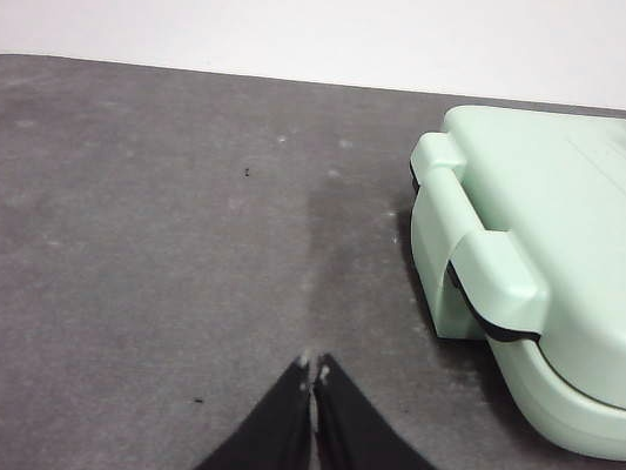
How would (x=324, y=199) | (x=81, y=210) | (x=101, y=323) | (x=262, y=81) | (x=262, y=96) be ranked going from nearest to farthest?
1. (x=101, y=323)
2. (x=81, y=210)
3. (x=324, y=199)
4. (x=262, y=96)
5. (x=262, y=81)

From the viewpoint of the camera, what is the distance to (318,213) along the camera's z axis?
408mm

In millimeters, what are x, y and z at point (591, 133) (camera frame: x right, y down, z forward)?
(186, -68, 359)

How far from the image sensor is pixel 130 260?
335mm

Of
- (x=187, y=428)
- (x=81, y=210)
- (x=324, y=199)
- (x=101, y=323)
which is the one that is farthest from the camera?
(x=324, y=199)

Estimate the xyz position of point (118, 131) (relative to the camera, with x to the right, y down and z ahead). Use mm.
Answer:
(-182, -97, 501)

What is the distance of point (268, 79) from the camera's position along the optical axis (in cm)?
68.1

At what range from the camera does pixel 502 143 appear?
12.90 inches

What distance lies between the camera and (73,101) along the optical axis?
1.814 ft

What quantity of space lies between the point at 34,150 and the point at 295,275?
26.5 centimetres

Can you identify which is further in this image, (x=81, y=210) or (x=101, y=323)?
(x=81, y=210)

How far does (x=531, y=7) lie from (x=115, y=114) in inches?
19.98

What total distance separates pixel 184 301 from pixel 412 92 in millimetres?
482

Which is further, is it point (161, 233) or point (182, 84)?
point (182, 84)

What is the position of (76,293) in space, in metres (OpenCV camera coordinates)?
(-0.134, 0.033, 0.304)

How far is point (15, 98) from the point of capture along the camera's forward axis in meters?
0.546

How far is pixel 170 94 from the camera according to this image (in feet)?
1.960

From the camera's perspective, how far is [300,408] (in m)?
0.094

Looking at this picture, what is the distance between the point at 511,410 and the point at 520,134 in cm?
17.6

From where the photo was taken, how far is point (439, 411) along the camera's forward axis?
258 millimetres

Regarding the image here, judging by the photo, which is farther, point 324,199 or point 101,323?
point 324,199

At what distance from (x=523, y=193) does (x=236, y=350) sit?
0.169 metres

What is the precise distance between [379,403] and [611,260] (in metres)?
0.122
